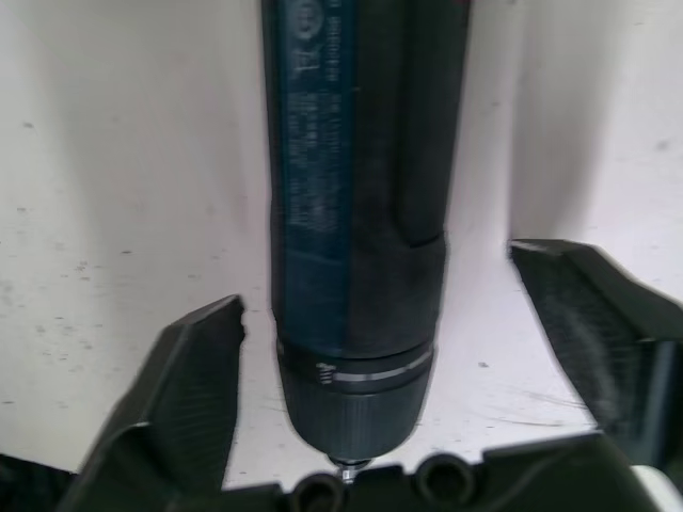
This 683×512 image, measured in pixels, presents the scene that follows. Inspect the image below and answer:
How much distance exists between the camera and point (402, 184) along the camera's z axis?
75 mm

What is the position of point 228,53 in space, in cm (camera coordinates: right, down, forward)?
(-2.6, -4.6, 9.6)

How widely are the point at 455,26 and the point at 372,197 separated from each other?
0.107ft

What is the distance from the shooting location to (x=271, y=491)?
0.201ft

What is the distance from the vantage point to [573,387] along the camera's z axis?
3.21 inches

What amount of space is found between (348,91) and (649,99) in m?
0.06

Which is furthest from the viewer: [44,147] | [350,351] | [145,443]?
[44,147]

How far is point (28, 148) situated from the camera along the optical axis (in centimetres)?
11.9

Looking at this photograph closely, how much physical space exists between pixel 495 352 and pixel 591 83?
0.224ft

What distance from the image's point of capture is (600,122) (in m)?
0.09

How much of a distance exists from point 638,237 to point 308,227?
0.252ft

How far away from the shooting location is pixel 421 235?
3.19 inches

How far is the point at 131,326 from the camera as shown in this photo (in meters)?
0.14

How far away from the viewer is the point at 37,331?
0.15m

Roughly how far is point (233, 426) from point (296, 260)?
0.138 feet

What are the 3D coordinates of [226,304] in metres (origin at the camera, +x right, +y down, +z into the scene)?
(-0.028, 0.012, 0.103)

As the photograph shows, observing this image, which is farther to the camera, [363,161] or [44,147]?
[44,147]

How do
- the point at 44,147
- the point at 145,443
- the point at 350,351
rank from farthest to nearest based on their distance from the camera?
1. the point at 44,147
2. the point at 350,351
3. the point at 145,443

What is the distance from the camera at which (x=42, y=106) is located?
4.41 inches

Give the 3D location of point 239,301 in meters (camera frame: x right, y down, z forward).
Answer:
(-0.027, 0.012, 0.110)

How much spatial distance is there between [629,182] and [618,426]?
53 mm

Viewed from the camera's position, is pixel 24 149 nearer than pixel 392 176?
No

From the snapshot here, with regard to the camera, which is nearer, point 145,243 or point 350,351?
point 350,351
